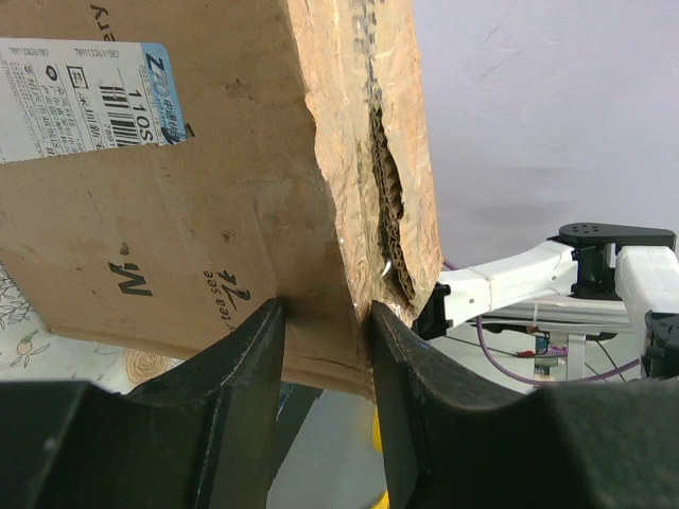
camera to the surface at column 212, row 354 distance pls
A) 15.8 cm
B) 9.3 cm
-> B)
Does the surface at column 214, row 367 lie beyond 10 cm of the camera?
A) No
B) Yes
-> A)
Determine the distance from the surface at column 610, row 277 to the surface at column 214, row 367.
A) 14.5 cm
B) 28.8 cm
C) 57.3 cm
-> C)
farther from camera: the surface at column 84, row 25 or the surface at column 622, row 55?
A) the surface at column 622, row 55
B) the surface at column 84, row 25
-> A)
